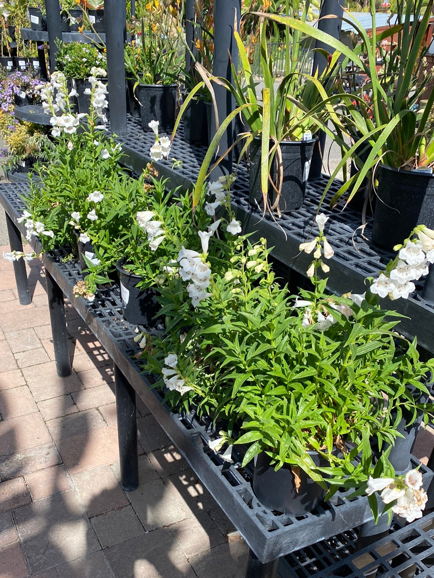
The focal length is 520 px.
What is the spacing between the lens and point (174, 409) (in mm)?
1654

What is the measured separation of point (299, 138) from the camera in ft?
6.44

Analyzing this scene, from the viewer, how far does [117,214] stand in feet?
7.34

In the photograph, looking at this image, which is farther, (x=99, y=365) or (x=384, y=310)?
(x=99, y=365)

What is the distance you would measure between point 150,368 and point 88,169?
3.98 ft

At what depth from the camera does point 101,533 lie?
2197 millimetres

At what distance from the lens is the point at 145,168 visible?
8.14 feet

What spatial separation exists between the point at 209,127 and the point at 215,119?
307 millimetres

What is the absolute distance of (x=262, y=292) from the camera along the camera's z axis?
1.49m

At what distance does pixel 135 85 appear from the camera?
3037 mm

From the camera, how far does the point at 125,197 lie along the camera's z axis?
2.16 metres

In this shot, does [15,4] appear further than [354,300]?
Yes

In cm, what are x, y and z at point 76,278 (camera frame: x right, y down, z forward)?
(-66, -5, 246)

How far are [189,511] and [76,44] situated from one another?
332 centimetres

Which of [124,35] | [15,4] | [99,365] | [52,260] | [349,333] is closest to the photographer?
[349,333]

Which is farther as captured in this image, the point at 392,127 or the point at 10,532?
the point at 10,532

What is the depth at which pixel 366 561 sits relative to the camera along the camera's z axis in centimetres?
190

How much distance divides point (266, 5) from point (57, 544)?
250 cm

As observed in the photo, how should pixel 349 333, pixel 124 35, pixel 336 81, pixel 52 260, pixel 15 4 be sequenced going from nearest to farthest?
1. pixel 349 333
2. pixel 336 81
3. pixel 52 260
4. pixel 124 35
5. pixel 15 4

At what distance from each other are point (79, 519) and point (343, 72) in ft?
7.16

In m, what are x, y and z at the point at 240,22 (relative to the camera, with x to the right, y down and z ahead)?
(0.09, -1.04, 2.03)

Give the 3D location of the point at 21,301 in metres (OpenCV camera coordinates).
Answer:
(-1.44, 0.09, 3.85)

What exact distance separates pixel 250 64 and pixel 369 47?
94 centimetres
